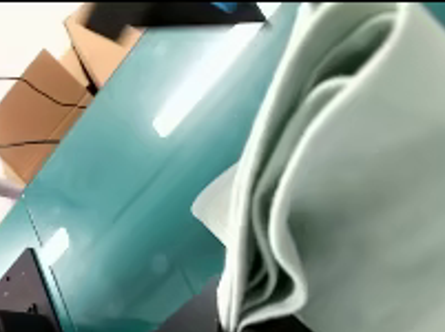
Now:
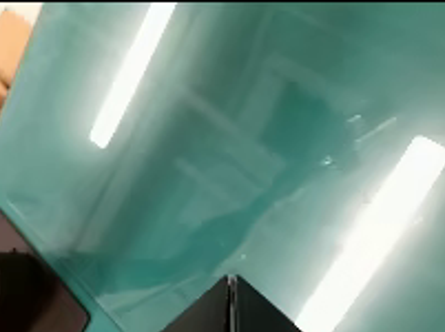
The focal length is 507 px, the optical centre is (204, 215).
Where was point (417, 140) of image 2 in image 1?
out of view
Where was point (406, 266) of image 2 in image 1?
out of view
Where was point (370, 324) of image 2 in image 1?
out of view
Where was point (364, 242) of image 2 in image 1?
out of view
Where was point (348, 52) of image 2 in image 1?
out of view
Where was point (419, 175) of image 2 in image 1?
out of view
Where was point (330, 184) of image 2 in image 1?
out of view
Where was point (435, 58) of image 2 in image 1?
out of view
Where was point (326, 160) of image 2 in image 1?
out of view
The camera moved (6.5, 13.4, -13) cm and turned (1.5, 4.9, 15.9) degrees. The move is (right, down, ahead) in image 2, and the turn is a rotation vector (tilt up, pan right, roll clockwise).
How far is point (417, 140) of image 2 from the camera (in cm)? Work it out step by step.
Match in image 1: out of view, so can't triangulate
Depth by eye ~ 44.6 cm
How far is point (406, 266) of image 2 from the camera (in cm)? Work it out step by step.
Match in image 1: out of view, so can't triangulate
Depth by eye ~ 44.6 cm
